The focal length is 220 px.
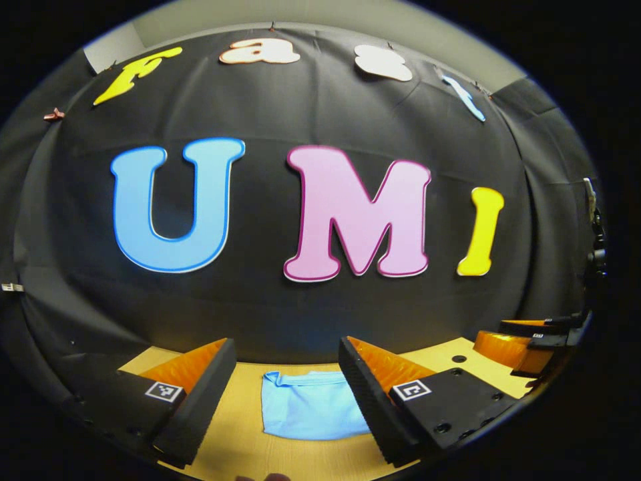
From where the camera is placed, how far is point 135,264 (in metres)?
0.334

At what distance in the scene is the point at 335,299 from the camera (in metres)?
0.441

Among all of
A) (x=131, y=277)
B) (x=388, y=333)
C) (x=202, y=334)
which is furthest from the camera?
(x=388, y=333)

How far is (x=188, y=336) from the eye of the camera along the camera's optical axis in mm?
407

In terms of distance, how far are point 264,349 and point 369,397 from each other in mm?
468

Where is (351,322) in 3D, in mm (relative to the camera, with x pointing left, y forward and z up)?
(-78, 460, -213)

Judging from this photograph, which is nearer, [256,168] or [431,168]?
[256,168]

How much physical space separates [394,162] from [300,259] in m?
0.321

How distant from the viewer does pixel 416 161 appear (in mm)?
454

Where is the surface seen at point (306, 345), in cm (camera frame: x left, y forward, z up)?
(2.6, 46.0, -28.9)

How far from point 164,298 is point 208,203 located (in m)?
0.267

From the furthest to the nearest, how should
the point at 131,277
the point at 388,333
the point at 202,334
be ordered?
the point at 388,333 > the point at 202,334 > the point at 131,277

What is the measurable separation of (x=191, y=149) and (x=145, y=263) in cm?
29.5

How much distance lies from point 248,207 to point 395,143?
1.234 ft

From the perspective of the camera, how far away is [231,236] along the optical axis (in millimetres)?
378

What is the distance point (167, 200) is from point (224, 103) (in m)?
0.284

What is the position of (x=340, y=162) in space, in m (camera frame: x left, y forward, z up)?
(-0.046, 0.409, 0.179)

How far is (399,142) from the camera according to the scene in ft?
1.459

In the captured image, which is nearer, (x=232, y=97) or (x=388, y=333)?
(x=232, y=97)

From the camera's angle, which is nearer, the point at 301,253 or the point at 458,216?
the point at 301,253

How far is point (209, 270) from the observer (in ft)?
1.238

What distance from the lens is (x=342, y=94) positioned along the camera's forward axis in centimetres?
41.9

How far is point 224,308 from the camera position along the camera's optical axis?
40.0cm
